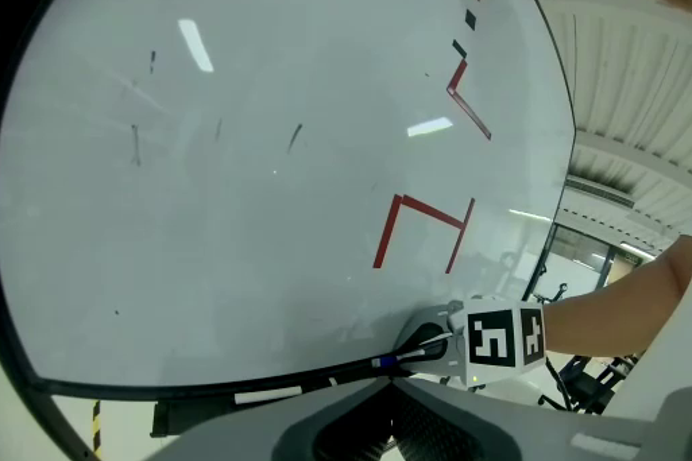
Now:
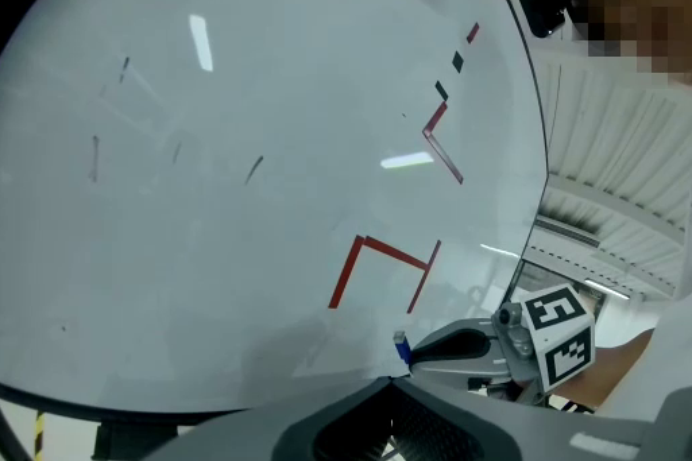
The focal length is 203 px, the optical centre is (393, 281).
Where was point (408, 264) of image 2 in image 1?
[444, 223]
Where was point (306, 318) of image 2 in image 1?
[352, 280]
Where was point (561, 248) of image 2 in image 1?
[595, 210]
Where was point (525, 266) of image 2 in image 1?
[558, 230]
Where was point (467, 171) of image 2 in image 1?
[494, 128]
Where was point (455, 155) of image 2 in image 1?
[480, 112]
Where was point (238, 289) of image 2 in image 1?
[289, 253]
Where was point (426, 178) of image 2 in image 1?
[455, 137]
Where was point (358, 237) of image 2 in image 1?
[396, 196]
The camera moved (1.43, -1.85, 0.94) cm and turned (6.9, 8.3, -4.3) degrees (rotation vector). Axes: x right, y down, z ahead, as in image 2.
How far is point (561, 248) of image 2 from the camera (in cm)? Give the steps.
In image 1: (595, 210)
Lens distortion: too large to triangulate
Estimated depth ~ 321.0 cm
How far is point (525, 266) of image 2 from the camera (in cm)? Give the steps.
In image 1: (558, 230)
Lens distortion: too large to triangulate
Estimated depth ~ 437.7 cm
